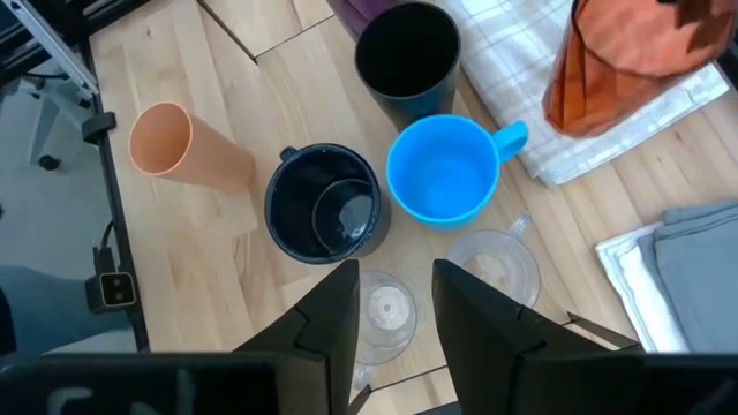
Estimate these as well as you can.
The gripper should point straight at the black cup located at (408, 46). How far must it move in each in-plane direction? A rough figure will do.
Go 25 mm right and 75 mm up.
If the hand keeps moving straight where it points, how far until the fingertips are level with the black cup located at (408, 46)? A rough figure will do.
Still 237 mm.
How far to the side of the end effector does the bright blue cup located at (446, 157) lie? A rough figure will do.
I'd say 67 mm right.
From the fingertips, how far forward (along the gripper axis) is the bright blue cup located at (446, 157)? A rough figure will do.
257 mm along the approach axis.
